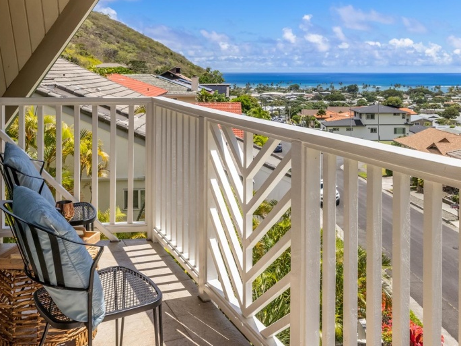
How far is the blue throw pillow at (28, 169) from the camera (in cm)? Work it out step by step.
Endpoints: (6, 142), (53, 206)
Actual span: about 31.5 cm
Apparent span = sqrt((53 - 6)^2 + (206 - 142)^2) = 79 px
Focal length: about 490 px
Distance = focal length * actual span / apparent span = 490 * 31.5 / 79 = 195.4 cm
